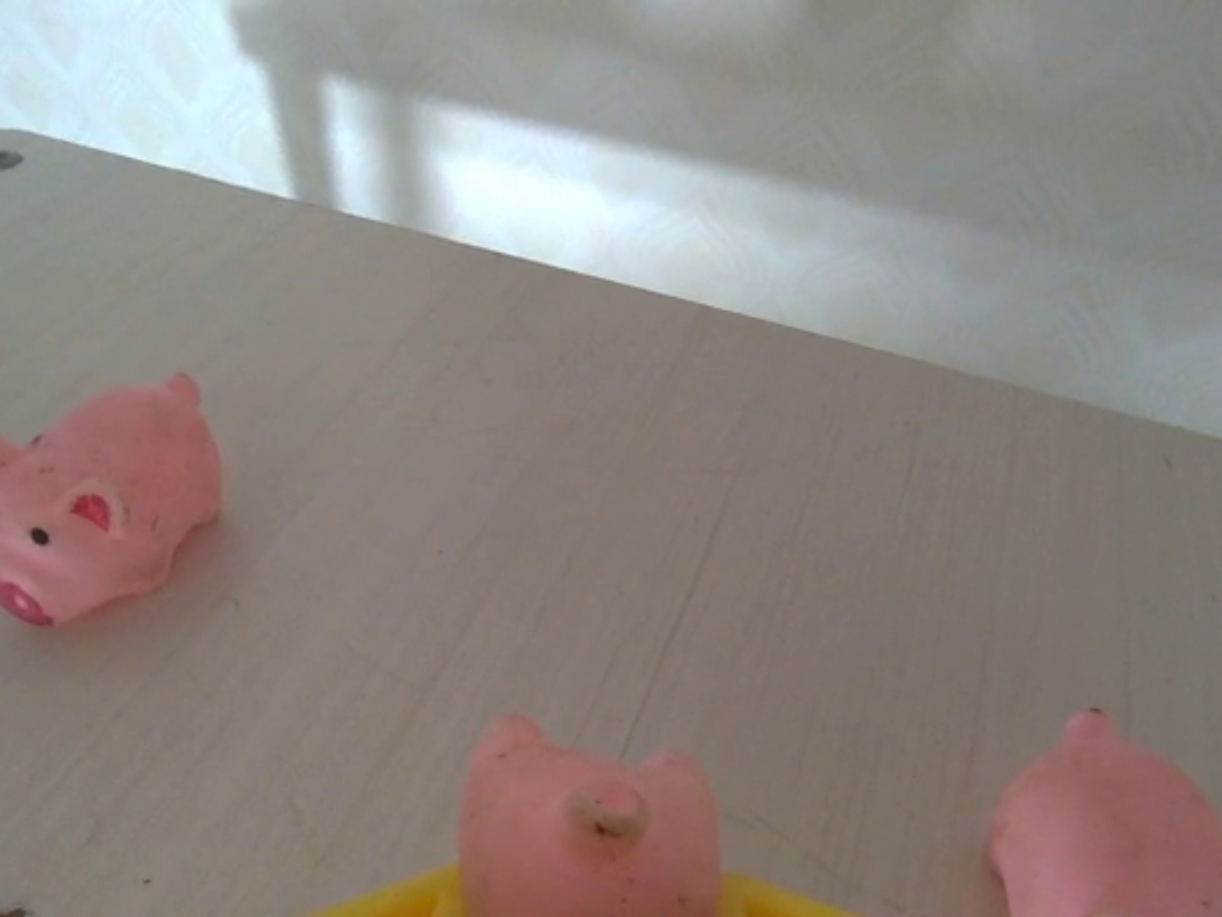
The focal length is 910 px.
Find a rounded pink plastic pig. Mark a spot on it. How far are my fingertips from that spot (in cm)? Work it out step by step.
Where the fingertips would meet: at (593, 915), depth ≈ 9.3 cm
Rounded pink plastic pig: at (591, 857), depth ≈ 7.4 cm
Forward = object depth - fingertip depth = 7.4 - 9.3 = -1.9 cm
Right of the fingertips ≈ 0.0 cm
Down from the fingertips ≈ -1.2 cm
Distance = sqrt(forward^2 + right^2 + down^2) = sqrt((-1.9)^2 + 0.0^2 + (-1.2)^2) = 2.2 cm
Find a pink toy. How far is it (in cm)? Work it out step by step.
Pixel: (91, 508)
Edges: (71, 411), (117, 595)
Span in pixels = sqrt((117 - 71)^2 + (595 - 411)^2) = 190 px
True span ≈ 3.3 cm
Depth = focal length * true span / span in pixels = 910 * 3.3 / 190 = 15.8 cm
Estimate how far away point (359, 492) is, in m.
0.188
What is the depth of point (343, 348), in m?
0.220
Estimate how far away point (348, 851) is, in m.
0.137
